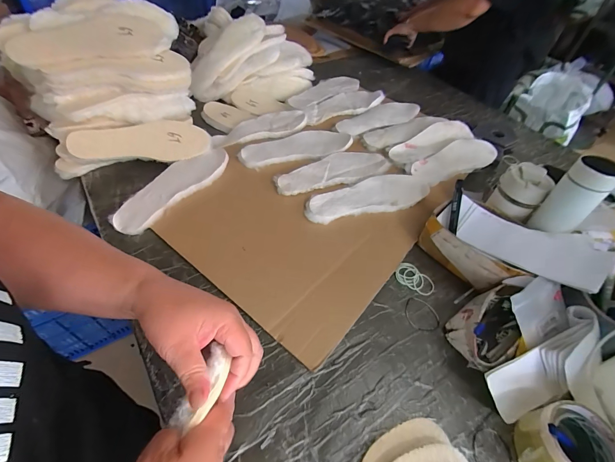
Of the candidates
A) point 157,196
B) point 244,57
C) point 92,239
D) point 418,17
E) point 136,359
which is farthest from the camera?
point 136,359

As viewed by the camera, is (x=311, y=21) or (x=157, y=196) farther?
(x=311, y=21)

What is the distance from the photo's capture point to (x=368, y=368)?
46.3 cm

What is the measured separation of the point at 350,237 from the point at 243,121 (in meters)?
0.46

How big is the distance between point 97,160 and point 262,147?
35.8 cm

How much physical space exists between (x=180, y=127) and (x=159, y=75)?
0.11 meters

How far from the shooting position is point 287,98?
904mm

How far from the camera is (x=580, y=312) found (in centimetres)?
43.6

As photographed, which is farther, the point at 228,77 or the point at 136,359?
the point at 136,359

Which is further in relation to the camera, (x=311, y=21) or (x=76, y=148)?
(x=311, y=21)

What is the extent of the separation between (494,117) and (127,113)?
3.492 ft

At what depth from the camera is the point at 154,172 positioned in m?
0.69

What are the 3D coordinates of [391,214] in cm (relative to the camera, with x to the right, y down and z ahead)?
(18.1, -3.6, 65.5)

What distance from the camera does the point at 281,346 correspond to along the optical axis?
0.47 m

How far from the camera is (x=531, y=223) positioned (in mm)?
571

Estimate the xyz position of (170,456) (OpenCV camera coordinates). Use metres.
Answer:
(-0.097, 0.159, 0.214)

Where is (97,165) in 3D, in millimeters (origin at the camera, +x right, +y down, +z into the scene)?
(-465, -146, 670)

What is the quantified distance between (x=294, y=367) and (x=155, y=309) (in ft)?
0.85

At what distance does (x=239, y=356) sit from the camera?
0.27 meters

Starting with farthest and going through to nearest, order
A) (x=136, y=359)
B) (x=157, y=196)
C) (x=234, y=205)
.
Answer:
(x=136, y=359)
(x=234, y=205)
(x=157, y=196)

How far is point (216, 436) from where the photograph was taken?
9.61 inches

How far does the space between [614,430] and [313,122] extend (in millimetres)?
807

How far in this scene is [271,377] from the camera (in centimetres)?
44.1
